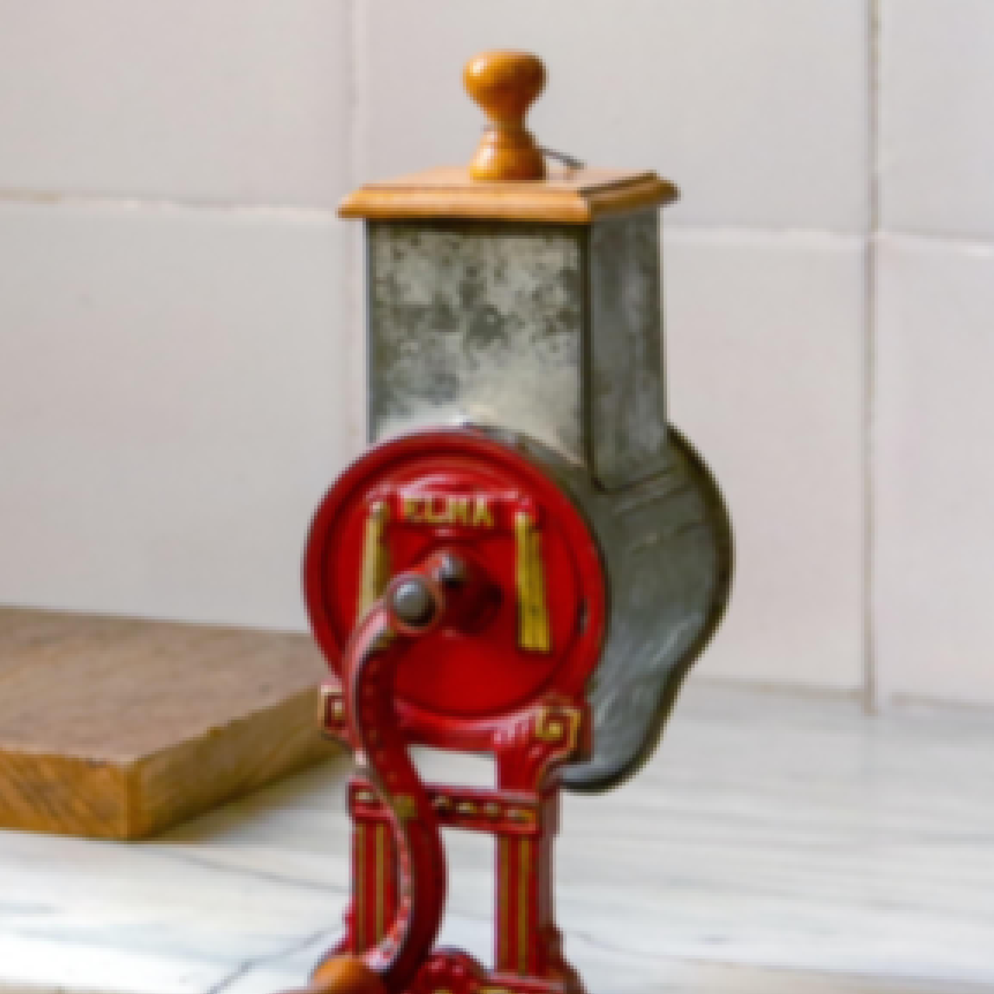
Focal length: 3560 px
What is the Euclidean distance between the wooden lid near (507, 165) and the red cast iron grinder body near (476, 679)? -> 14.9 centimetres
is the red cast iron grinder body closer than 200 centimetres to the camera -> yes
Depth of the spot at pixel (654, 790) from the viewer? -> 135.5 centimetres
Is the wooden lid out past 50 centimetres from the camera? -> yes
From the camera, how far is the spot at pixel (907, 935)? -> 116.1 centimetres
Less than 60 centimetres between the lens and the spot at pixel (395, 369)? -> no
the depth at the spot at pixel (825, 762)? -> 138.9 centimetres
